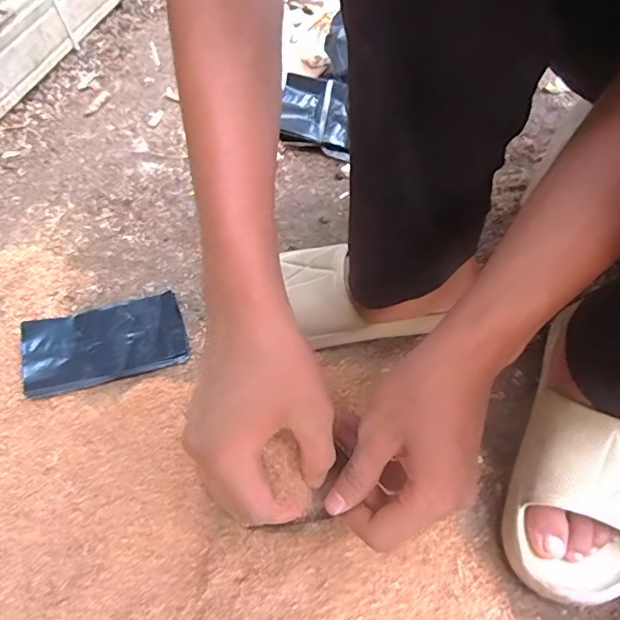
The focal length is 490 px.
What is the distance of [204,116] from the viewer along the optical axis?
27.8 centimetres

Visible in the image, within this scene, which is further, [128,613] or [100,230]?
[100,230]

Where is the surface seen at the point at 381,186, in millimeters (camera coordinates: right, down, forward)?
(45, -79, 309)

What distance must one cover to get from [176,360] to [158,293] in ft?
0.30

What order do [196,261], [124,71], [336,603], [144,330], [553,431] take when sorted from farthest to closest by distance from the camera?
[124,71] > [196,261] > [144,330] > [553,431] > [336,603]

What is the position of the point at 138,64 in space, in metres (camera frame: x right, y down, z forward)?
(-0.263, -0.377, 0.747)

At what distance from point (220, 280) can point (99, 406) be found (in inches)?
10.64

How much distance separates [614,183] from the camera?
0.817 feet

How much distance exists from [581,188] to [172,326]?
0.38m

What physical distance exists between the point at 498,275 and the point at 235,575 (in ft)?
0.88

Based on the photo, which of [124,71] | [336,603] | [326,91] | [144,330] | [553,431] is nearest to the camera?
[336,603]

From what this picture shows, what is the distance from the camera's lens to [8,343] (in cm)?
49.3

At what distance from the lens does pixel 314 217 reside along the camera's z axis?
60.2cm

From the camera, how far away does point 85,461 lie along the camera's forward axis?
1.421 ft

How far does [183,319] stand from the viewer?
518 millimetres

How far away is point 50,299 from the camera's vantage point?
521mm

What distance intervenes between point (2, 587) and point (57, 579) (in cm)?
3.5

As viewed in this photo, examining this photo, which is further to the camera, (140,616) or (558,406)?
(558,406)

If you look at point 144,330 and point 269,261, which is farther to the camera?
point 144,330

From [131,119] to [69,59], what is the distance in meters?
0.14

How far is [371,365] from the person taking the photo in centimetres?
48.8

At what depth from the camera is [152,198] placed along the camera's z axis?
2.024 feet

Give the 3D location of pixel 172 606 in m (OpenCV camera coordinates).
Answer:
(-0.096, 0.207, 0.339)
